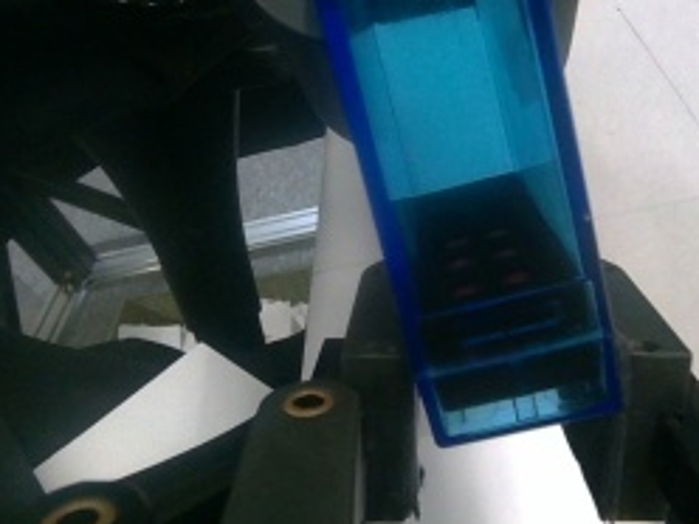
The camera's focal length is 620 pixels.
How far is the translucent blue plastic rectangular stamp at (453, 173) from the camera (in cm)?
7.5
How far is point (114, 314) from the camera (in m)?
1.303
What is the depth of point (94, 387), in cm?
29.7
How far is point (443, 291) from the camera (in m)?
0.079
